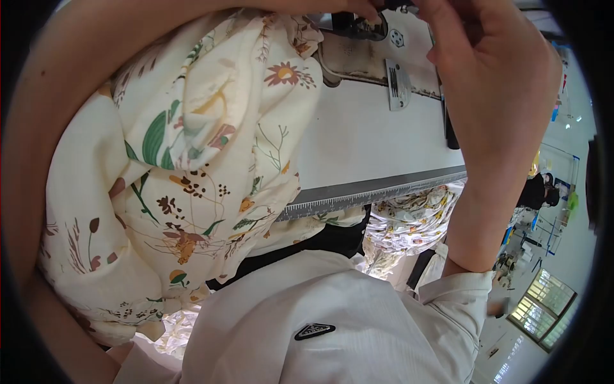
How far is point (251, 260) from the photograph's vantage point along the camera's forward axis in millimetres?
298

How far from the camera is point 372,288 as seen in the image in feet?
0.861

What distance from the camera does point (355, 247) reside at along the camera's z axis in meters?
0.410

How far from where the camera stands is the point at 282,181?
130mm

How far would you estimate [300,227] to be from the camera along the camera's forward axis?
1.124 feet

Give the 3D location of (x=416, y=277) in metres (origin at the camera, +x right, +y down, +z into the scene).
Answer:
(1.253, 0.993, 1.701)

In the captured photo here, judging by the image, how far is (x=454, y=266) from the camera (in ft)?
0.686

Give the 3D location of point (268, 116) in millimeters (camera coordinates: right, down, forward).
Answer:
(-20, -41, 112)

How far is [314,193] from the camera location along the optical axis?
197 mm

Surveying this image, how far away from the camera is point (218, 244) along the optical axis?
4.39 inches

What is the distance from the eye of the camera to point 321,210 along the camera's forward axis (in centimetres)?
21.2

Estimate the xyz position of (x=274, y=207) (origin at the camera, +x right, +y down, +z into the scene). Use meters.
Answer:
(-0.021, 0.018, 0.160)
